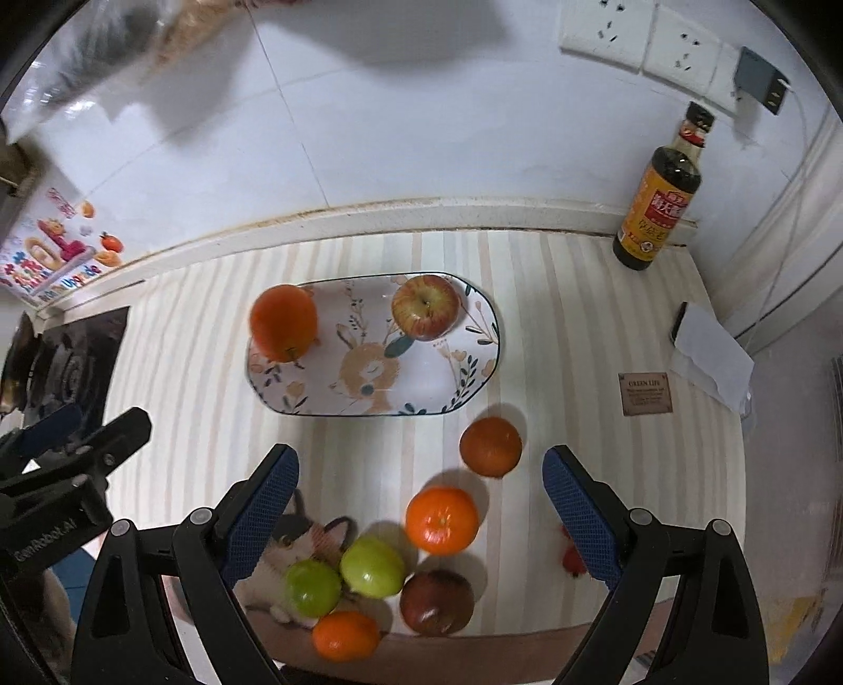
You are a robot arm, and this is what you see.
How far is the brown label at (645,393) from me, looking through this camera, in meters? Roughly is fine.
0.30 m
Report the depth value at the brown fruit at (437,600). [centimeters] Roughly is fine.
21 cm
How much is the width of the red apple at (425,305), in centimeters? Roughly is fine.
6 cm
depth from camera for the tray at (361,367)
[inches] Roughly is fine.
13 in
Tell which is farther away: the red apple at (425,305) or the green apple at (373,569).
the red apple
